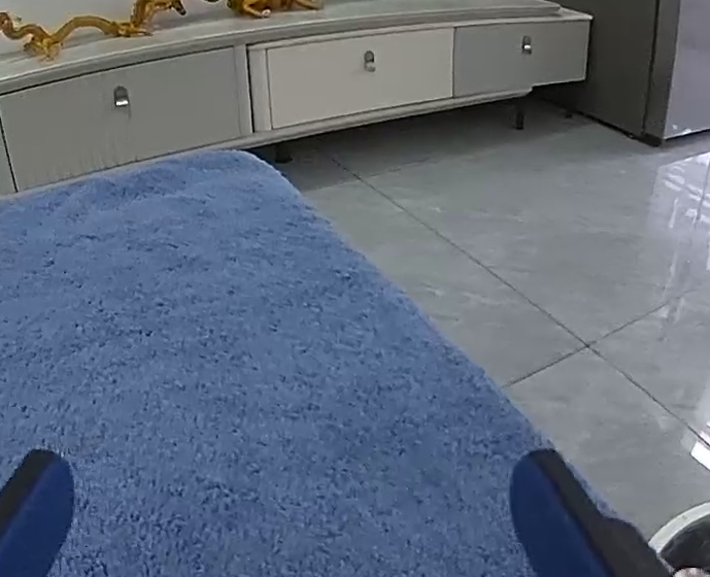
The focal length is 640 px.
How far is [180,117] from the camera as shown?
138.8cm

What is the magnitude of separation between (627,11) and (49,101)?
1691mm

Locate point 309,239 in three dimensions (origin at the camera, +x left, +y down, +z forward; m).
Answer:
(0.028, -0.031, 0.395)

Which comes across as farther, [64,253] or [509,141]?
[509,141]

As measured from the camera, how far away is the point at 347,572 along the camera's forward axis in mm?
206

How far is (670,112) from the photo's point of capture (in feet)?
5.863

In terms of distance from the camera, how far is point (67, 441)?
25.2 cm

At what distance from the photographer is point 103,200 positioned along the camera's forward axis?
0.442 metres

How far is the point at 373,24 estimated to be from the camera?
151.9 cm

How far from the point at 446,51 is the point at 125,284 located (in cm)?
151.9

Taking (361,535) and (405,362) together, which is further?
(405,362)

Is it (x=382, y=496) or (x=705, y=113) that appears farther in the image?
(x=705, y=113)

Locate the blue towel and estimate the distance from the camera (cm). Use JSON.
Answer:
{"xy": [53, 409], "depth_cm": 26.8}

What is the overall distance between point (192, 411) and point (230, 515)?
0.061 metres

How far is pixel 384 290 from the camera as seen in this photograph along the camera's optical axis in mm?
349

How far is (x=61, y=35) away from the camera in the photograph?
128.0 cm

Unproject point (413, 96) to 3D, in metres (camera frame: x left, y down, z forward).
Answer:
(-0.167, -0.527, 1.688)

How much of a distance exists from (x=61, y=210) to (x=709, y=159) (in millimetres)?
2015
